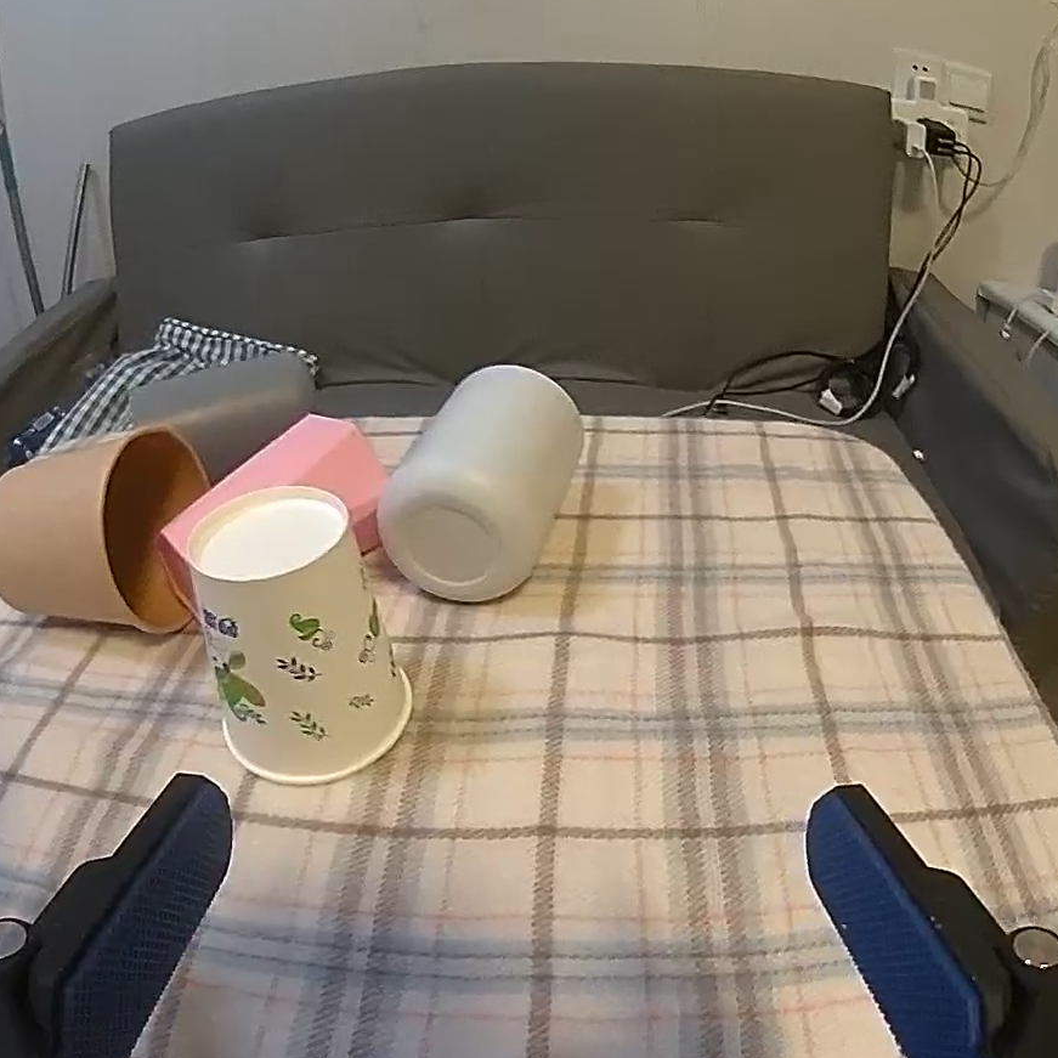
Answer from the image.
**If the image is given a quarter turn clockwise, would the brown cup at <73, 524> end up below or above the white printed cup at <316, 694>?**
Above

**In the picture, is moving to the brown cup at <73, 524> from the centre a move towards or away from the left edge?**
Towards

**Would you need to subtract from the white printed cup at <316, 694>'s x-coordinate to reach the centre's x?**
No

